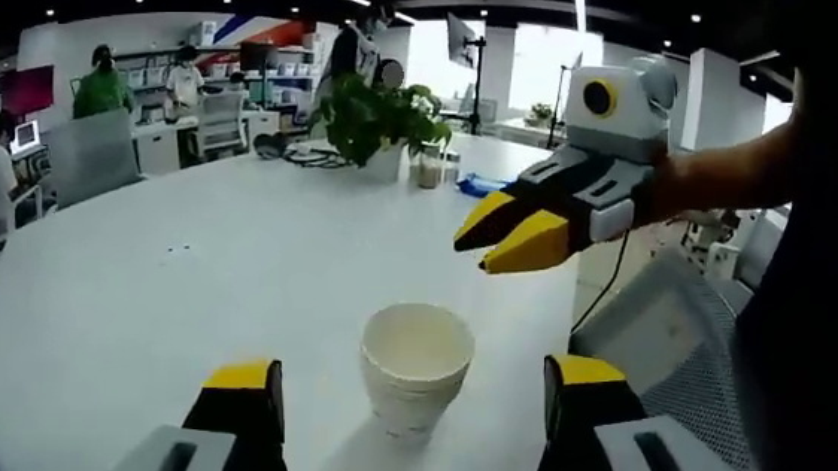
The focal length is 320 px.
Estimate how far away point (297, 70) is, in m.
5.182
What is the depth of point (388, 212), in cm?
67.9
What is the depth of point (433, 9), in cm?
522.0
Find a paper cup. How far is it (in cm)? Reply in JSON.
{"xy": [415, 345], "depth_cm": 21.6}
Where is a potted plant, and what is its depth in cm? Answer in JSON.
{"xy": [372, 121], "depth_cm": 73.9}
